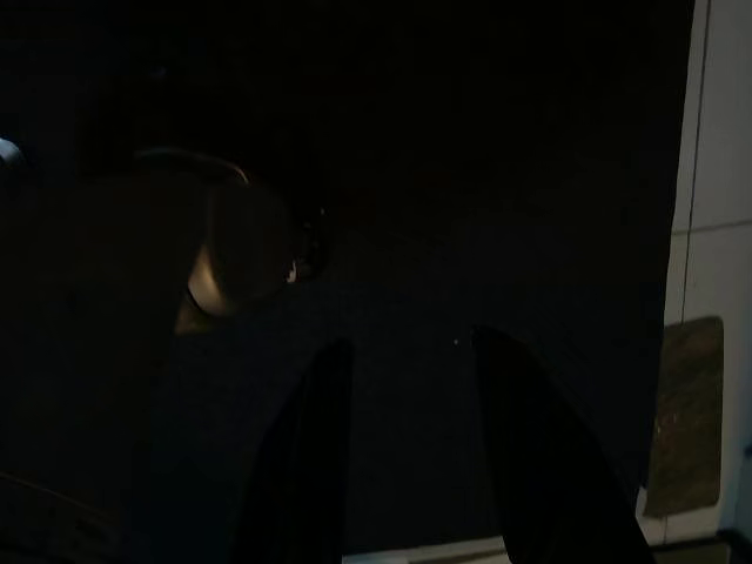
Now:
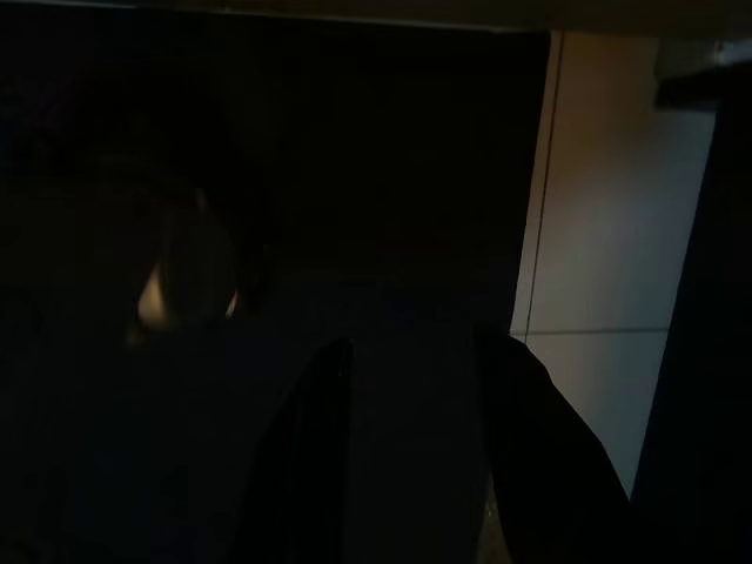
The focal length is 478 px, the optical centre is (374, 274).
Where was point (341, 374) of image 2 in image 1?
on the gripper
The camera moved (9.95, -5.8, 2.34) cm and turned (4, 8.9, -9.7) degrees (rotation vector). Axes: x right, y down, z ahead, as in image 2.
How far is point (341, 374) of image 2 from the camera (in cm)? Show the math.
Match in image 1: it moves with the camera, so can't triangulate
Depth ≈ 9.3 cm
